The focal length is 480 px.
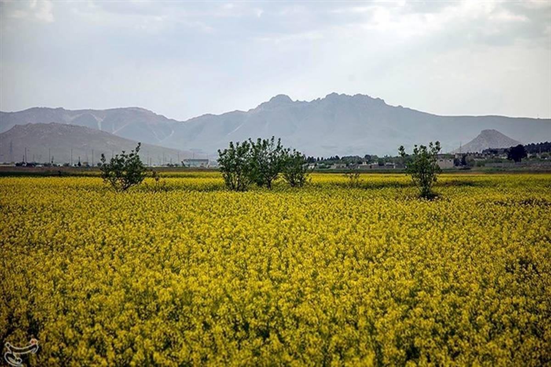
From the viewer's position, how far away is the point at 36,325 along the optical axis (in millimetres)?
11602

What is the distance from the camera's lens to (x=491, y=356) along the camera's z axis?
32.8ft

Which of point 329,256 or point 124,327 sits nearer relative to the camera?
point 124,327

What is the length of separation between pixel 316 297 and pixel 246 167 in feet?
118

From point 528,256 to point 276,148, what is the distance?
3651 cm

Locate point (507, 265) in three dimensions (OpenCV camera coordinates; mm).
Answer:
(8161, 2874, 16781)

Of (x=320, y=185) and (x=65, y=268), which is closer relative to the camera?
(x=65, y=268)

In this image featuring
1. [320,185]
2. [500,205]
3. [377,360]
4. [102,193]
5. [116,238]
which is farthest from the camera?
[320,185]

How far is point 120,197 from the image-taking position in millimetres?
35844

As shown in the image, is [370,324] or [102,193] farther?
[102,193]

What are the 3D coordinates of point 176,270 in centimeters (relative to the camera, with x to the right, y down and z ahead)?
(-334, 292, 1605)

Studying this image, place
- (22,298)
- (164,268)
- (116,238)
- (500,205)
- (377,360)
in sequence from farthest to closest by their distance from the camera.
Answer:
1. (500,205)
2. (116,238)
3. (164,268)
4. (22,298)
5. (377,360)

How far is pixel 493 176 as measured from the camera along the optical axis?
228 feet

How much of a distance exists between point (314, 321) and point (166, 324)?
3520mm

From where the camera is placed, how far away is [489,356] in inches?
395

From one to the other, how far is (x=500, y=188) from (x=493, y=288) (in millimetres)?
37638

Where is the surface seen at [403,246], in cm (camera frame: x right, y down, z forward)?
(505, 249, 1886)

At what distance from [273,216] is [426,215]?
30.1 ft

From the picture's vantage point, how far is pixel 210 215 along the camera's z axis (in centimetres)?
2727

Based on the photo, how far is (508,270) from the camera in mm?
16328

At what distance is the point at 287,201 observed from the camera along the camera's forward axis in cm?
3369

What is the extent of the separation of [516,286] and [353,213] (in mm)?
14209

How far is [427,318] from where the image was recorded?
39.1 feet
